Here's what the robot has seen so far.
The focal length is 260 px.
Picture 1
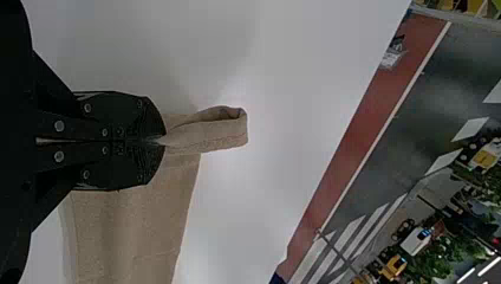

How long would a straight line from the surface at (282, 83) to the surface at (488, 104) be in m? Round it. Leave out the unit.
6.8
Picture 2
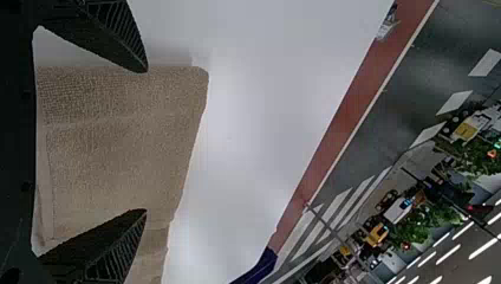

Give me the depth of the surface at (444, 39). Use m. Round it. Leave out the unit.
3.0
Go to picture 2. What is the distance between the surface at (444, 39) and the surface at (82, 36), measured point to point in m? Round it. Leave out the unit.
3.9
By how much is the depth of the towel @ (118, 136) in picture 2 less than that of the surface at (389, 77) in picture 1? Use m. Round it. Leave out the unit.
2.2
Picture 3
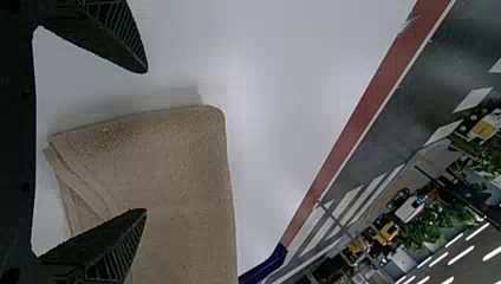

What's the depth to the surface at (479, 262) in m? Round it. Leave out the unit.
6.7
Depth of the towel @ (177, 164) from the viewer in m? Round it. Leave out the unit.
0.3
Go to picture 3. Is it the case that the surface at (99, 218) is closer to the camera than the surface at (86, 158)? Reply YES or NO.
NO
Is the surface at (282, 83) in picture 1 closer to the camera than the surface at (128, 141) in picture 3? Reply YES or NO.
NO
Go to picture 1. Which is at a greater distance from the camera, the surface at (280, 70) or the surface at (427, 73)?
surface at (427, 73)
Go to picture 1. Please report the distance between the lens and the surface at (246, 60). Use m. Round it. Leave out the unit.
0.3
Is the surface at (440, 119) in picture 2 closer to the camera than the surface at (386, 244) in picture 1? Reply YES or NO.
YES
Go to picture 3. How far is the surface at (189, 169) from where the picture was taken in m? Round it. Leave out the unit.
0.3
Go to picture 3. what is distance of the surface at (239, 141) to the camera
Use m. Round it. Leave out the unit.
0.4
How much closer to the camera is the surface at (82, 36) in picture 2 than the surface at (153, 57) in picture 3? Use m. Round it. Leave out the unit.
0.1
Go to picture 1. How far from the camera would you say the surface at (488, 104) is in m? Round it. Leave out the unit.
5.2
